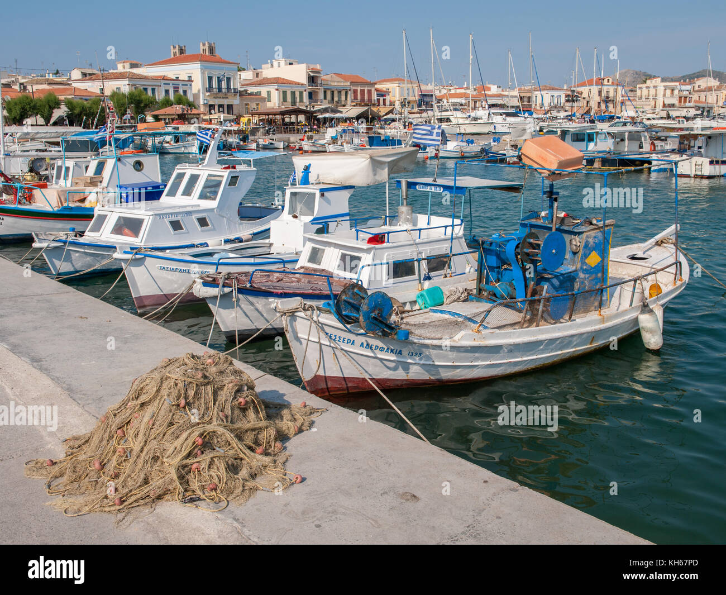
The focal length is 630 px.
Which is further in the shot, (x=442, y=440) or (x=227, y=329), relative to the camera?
(x=227, y=329)

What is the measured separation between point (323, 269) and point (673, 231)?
10.1m

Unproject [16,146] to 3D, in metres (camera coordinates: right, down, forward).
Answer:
(-22.25, -9.72, 40.22)

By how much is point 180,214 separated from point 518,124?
61398mm

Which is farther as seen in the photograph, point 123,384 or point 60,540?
point 123,384

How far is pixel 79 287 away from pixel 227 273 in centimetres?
772

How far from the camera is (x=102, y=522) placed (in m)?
5.71

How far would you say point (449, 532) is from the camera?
18.4ft

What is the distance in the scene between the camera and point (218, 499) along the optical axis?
5.98 meters

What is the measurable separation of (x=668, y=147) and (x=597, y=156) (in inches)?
839

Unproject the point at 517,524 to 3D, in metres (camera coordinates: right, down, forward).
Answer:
(1.42, 2.09, 5.75)

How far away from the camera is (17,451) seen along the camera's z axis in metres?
6.99

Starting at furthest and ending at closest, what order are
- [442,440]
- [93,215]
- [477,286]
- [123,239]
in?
1. [93,215]
2. [123,239]
3. [477,286]
4. [442,440]

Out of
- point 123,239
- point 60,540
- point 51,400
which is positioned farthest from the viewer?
point 123,239

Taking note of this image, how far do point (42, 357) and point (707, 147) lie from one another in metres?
49.2

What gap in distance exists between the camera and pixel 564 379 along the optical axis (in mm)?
11781

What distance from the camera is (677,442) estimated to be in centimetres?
965

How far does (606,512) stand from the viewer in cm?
780

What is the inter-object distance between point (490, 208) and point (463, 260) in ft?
60.8

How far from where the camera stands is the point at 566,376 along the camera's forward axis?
11883 millimetres

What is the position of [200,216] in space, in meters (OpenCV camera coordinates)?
(-4.83, -2.40, 18.58)

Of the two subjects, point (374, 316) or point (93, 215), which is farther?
point (93, 215)

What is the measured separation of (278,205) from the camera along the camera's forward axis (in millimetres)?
21922
